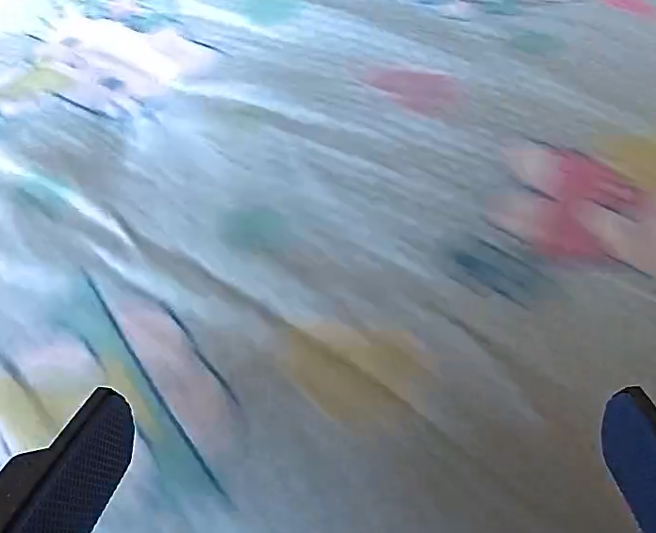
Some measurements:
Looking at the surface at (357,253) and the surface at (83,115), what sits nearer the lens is the surface at (357,253).
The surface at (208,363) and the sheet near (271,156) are 71 millimetres apart.
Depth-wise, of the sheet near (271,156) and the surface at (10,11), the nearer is the sheet near (271,156).
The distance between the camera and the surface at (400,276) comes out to 156 millimetres.
